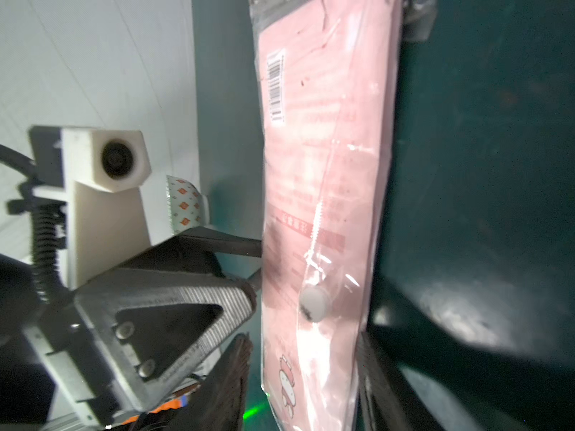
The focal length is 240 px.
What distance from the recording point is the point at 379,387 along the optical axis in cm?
6.8

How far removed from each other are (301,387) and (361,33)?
6.07 inches

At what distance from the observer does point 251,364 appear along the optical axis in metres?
0.248

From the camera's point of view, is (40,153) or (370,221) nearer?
(370,221)

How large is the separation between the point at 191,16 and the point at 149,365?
46.0 cm

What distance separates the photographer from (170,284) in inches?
4.20

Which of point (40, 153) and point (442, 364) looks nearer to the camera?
point (442, 364)

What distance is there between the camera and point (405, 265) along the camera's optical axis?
0.079m

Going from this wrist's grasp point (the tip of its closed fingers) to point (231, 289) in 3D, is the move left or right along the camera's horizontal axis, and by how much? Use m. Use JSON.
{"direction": "left", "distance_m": 0.028}

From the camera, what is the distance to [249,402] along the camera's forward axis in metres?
0.271

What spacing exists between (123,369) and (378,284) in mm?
107

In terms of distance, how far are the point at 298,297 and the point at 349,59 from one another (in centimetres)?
9.8

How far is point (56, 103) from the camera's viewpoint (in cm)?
36.7

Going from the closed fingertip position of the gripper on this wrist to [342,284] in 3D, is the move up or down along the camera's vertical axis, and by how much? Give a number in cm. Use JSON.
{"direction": "up", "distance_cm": 2.3}

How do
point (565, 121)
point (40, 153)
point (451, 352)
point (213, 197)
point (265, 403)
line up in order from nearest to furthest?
point (565, 121) < point (451, 352) < point (40, 153) < point (265, 403) < point (213, 197)

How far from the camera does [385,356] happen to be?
0.254 ft

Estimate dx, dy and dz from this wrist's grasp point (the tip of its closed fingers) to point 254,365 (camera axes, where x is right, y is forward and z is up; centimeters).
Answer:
(-3.6, 14.7, -9.0)

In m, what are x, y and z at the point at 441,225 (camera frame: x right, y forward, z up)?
(0.044, 0.068, -0.002)

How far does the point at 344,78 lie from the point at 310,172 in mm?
35

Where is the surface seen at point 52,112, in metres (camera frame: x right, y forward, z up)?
(-0.349, 0.369, 0.143)

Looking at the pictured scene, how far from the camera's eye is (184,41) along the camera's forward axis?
15.52 inches

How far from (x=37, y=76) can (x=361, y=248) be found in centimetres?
49.7

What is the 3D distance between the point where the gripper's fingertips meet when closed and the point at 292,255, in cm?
4.1

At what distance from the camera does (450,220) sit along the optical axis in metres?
0.065

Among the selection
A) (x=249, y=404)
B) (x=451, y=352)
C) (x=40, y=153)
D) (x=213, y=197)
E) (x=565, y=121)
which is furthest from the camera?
(x=213, y=197)

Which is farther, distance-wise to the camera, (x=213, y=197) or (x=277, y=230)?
(x=213, y=197)

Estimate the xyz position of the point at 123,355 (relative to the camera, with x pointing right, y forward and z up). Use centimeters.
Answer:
(-6.7, 10.2, -5.3)
